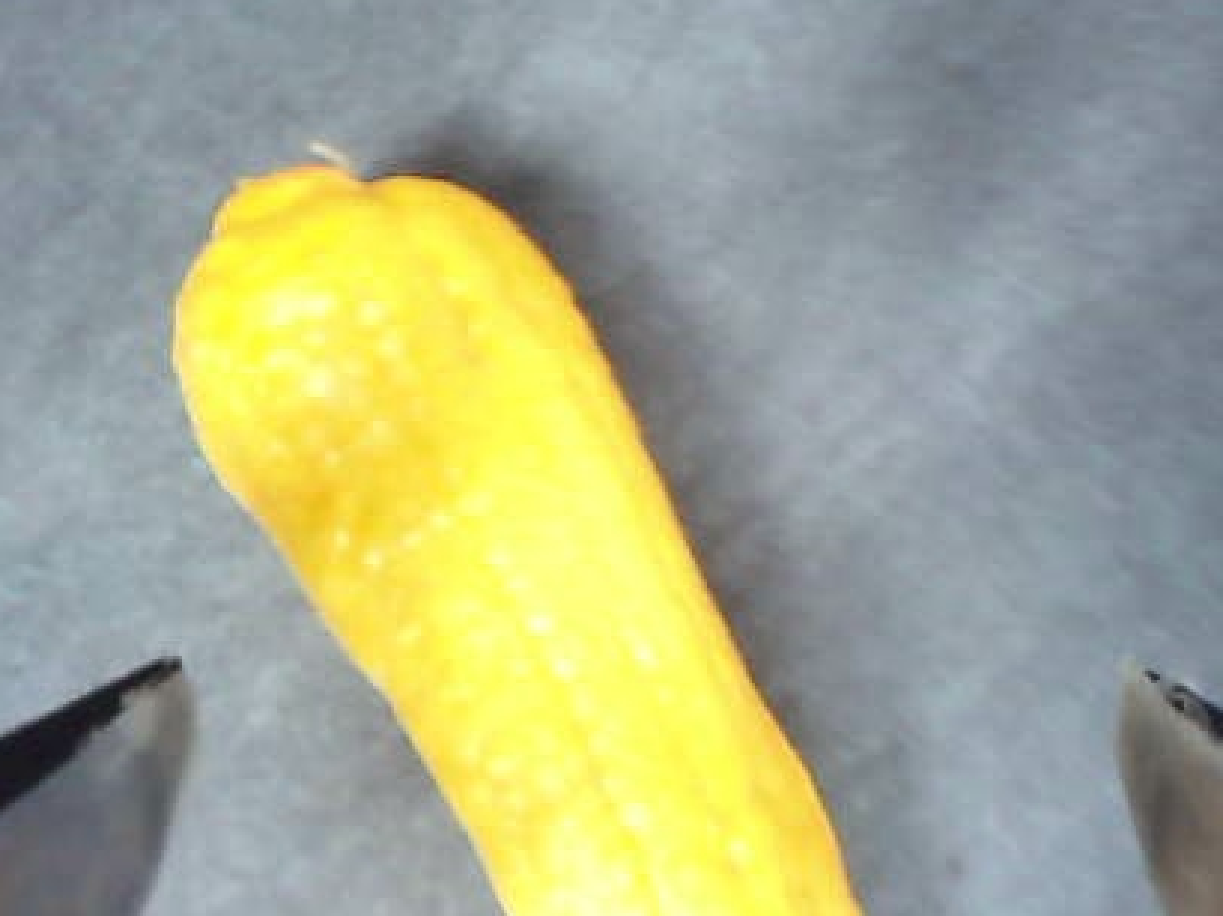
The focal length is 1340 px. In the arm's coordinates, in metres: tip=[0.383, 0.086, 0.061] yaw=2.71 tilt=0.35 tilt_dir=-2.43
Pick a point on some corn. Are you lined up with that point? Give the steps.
Corn: at (508, 654)
Where the gripper would land: (659, 665)
Error right in the image: about -0.016 m
Error up in the image: about 0.002 m
Image right, in the arm's axes = (cos(yaw), sin(yaw)) = (cos(2.71), sin(2.71)) = (-0.908, 0.418)
Image up, in the arm's axes = (-sin(yaw), cos(yaw)) = (-0.418, -0.908)
Move = error right * image right + error up * image up = -0.016 * (-0.908, 0.418) + 0.002 * (-0.418, -0.908) = (0.014, -0.009) m
New position = tip + move = (0.383, 0.086) + (0.014, -0.009) = (0.397, 0.077) m
Length of the move = sqrt(0.014^2 + (-0.009)^2) = 0.017 m
Lined up (within 0.02 m)? 0.017 < 0.02, so yes
